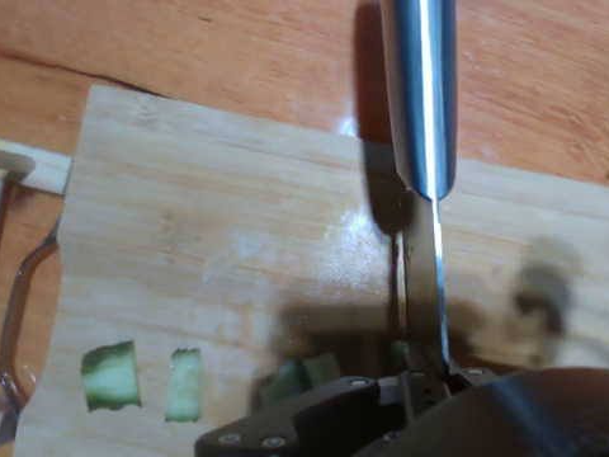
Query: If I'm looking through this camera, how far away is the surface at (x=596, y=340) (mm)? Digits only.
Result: 268
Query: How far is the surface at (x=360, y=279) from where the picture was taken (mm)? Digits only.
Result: 275
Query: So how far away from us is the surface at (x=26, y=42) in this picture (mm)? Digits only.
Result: 307
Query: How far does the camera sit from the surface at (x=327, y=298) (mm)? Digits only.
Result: 276
